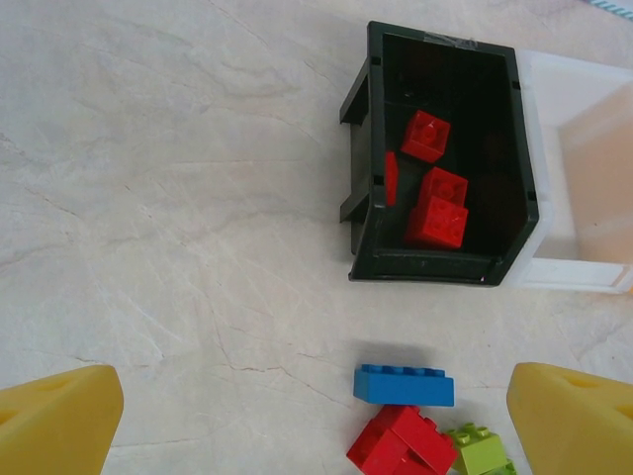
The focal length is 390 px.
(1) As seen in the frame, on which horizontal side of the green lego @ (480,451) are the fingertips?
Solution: Left.
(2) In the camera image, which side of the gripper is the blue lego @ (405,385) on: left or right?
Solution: Right.
